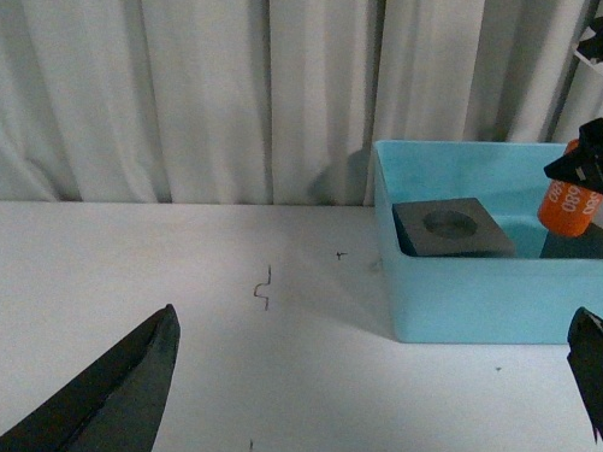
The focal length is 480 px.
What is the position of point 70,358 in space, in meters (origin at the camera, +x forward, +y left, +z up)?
(0.436, 0.205, -0.117)

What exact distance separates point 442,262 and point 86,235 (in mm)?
431

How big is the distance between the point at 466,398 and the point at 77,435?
0.383 m

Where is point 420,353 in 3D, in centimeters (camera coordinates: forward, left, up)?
(43.3, -10.8, -11.5)

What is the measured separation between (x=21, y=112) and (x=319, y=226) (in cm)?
38.3

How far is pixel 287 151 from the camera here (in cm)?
59.6

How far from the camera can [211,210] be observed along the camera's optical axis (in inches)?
25.25

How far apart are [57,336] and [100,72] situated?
0.282m

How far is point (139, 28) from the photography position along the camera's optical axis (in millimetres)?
519

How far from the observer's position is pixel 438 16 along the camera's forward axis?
0.485 m

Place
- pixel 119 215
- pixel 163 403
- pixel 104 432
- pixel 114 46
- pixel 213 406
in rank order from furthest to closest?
pixel 119 215
pixel 114 46
pixel 213 406
pixel 163 403
pixel 104 432

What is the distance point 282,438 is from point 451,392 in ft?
0.475

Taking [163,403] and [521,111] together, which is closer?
[163,403]

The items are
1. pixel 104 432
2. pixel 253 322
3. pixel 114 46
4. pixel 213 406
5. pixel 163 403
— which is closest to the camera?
pixel 104 432

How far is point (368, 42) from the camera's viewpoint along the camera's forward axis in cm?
51.5

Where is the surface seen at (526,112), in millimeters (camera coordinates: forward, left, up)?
(561, -270, 136)

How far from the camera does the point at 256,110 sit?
22.49 inches

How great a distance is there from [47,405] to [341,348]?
38.4 centimetres

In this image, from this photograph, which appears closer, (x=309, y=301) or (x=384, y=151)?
(x=309, y=301)

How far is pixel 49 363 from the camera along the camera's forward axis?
17.04 inches

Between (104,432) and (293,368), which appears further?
(293,368)

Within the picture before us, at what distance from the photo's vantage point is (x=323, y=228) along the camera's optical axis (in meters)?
0.603

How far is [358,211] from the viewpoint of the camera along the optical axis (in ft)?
2.086
